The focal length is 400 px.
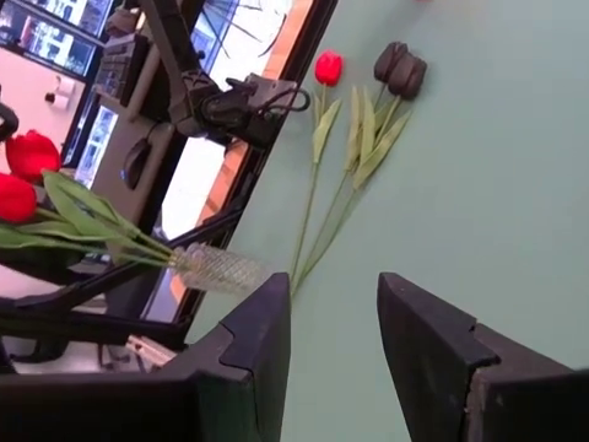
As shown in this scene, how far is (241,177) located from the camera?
66.1 cm

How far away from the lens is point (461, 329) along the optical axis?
0.234ft

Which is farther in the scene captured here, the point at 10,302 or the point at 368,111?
the point at 10,302

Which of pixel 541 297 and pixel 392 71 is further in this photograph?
pixel 392 71

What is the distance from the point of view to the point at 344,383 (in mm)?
399

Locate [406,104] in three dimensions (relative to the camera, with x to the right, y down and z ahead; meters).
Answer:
(0.123, -0.127, 0.432)

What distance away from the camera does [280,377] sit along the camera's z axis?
81 millimetres

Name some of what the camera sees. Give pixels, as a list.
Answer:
- clear vase [212, 267]

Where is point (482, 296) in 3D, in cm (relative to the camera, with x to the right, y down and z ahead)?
(15.1, 6.0, 31.3)

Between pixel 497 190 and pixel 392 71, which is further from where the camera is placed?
pixel 392 71

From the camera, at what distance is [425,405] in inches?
2.95

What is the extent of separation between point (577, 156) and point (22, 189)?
45.0cm

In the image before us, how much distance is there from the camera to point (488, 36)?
14.68 inches

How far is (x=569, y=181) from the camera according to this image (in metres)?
0.285

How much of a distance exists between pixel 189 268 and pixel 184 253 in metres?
0.020

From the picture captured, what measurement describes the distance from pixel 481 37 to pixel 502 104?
8.5 centimetres

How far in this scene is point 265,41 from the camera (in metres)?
2.826

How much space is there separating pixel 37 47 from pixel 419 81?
9.814ft
